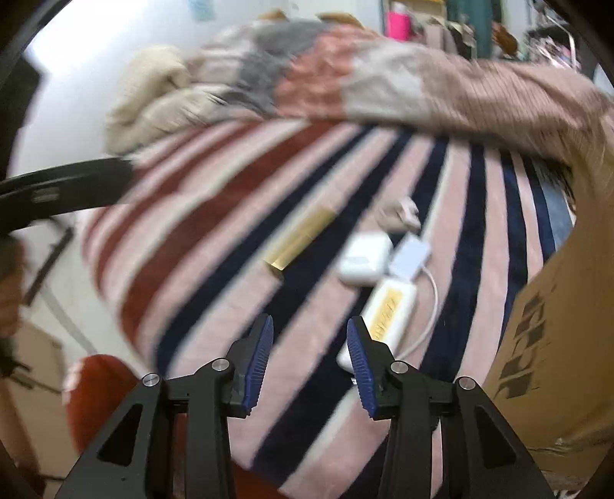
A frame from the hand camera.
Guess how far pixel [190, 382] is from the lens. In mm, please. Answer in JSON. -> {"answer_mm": 68}
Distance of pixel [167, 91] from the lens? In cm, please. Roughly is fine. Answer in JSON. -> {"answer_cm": 47}
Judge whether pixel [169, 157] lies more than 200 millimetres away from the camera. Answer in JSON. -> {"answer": true}
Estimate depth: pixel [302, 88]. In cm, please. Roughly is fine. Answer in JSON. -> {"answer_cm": 40}
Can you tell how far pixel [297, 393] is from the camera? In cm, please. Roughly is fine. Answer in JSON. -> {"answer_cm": 16}
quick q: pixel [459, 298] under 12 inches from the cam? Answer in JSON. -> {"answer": true}
